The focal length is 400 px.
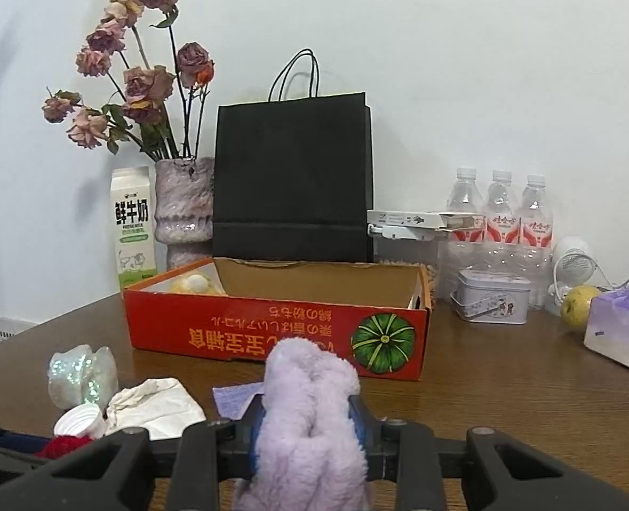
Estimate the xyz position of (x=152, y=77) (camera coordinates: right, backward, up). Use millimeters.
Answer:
(-247, -538, 286)

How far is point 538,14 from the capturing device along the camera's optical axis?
55.2 centimetres

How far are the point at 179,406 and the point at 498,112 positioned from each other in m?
0.65

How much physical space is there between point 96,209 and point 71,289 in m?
0.24

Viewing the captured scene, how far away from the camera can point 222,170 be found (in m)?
0.63

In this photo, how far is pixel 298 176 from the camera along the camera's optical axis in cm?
59.9

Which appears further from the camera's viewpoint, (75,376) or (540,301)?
(540,301)

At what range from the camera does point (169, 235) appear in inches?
25.54

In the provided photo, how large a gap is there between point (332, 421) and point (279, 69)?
2.358 feet

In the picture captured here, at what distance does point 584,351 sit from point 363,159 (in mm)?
402

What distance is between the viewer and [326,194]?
58.9 centimetres

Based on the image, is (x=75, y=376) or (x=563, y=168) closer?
(x=75, y=376)

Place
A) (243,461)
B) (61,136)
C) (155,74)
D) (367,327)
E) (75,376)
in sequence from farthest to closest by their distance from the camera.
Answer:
(61,136) → (155,74) → (367,327) → (75,376) → (243,461)

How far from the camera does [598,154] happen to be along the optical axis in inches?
22.24

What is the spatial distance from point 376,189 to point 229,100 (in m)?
0.34

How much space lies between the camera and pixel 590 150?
1.866 ft

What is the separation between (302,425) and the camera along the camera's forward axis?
0.10m

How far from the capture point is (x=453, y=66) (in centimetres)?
61.6

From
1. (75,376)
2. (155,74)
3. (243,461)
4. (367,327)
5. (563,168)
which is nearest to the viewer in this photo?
(243,461)

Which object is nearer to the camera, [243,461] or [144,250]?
[243,461]

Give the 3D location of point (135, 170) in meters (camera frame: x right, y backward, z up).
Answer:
(-0.322, -0.658, 0.163)

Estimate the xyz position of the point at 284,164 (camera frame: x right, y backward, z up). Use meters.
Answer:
(-0.046, -0.605, 0.143)

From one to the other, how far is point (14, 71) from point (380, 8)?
1.08m
